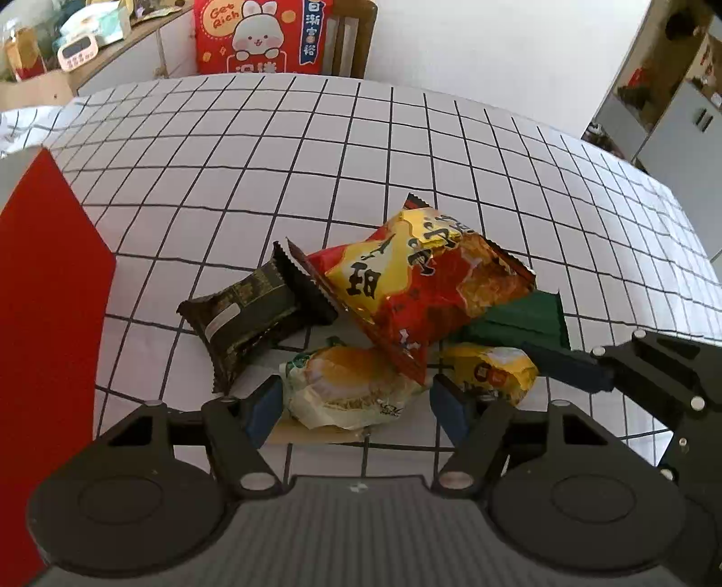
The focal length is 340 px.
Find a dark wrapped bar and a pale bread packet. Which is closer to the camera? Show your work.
Dark wrapped bar: pixel (248, 316), depth: about 15.7 cm
Pale bread packet: pixel (348, 389), depth: about 13.7 cm
Compare the depths: 13.7 < 15.7
Closer to the camera: pale bread packet
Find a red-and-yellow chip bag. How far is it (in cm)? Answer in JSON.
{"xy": [424, 285], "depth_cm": 13.7}
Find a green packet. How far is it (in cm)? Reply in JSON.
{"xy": [519, 316], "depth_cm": 19.1}
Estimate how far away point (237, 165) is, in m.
0.246
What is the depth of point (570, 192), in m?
0.285
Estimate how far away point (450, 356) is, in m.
0.176
